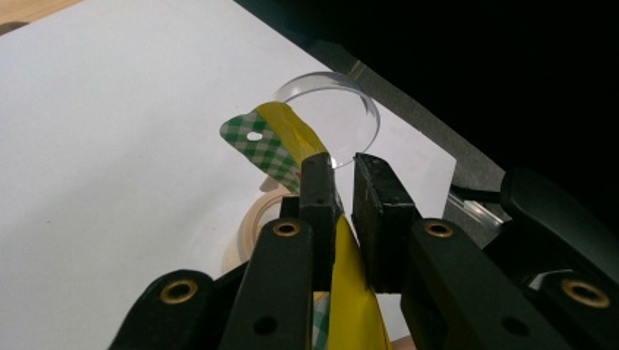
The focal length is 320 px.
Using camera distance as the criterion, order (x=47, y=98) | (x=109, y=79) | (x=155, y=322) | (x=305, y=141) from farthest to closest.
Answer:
(x=109, y=79) > (x=47, y=98) > (x=305, y=141) > (x=155, y=322)

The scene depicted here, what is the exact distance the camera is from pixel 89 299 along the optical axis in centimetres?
23.9

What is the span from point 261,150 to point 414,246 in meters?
0.109

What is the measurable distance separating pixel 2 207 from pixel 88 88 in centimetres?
13.3

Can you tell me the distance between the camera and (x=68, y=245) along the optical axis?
25.0 centimetres

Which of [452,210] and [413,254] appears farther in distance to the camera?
[452,210]

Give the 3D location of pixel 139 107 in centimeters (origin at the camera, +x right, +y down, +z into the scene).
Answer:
(-17.5, -7.0, 32.7)

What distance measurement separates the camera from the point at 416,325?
0.243 feet

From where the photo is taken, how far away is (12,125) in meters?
0.275

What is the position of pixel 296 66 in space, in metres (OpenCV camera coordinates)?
(-0.018, -0.151, 0.444)

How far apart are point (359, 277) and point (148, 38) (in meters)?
0.396

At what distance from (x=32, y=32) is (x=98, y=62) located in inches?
2.52

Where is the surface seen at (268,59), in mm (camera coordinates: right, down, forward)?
(-55, -156, 429)

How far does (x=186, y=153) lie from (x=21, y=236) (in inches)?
5.65

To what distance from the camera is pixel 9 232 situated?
0.240 m

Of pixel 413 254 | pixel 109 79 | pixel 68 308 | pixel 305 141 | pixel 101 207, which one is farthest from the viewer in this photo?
pixel 109 79

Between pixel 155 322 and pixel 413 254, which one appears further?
pixel 413 254

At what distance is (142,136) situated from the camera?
0.314m

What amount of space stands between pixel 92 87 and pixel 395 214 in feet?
1.157

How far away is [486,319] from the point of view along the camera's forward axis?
1.98 inches

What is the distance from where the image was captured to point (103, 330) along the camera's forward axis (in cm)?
23.4

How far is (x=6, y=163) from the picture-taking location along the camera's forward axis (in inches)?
10.24

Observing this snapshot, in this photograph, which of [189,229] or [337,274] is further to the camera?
[189,229]
